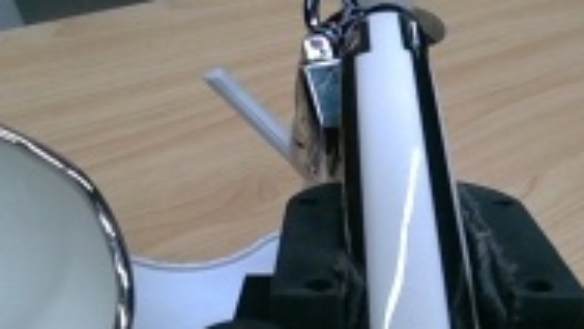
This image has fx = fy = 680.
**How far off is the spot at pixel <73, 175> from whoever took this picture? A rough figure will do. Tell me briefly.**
It's 23 centimetres away.

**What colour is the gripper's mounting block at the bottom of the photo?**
Black

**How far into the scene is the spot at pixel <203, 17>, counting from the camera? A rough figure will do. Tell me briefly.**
45 centimetres.

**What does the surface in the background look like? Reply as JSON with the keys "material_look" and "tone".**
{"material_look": "wood grain", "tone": "light brown"}

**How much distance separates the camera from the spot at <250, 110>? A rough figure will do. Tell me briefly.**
I'd say 24 centimetres.

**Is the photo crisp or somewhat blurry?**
The photo is somewhat blurry, with little fine detail.

